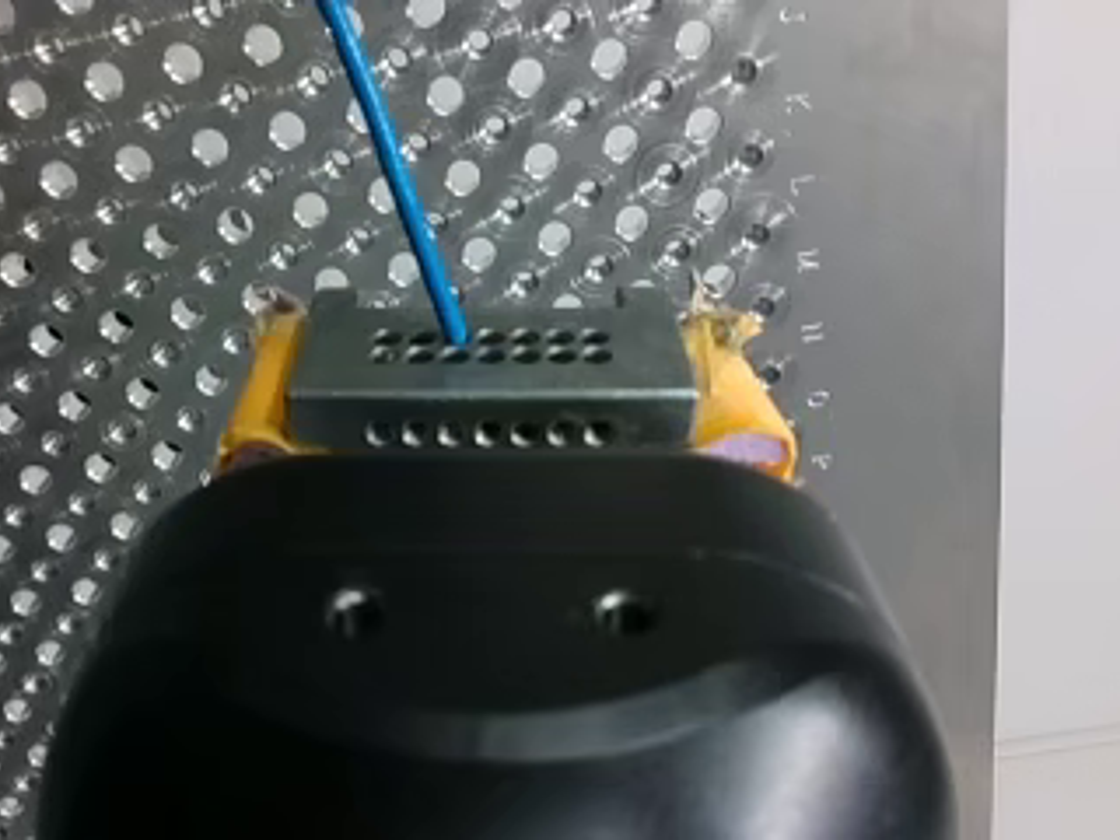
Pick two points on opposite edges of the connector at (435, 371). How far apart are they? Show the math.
Real span ≈ 4.8 cm
Endpoints: (292, 371), (691, 371)
Span in pixels = 691 - 292 = 399 px
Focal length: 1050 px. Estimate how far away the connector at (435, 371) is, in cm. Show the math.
Distance = focal length · real span / span in pixels = 1050 · 4.8 / 399 = 12.6 cm
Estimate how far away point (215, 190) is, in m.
0.269
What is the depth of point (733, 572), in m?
0.077
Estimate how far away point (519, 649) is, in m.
0.071
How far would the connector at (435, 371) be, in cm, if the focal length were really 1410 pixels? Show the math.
Distance = focal length · real span / span in pixels = 1410 · 4.8 / 399 = 17.0 cm
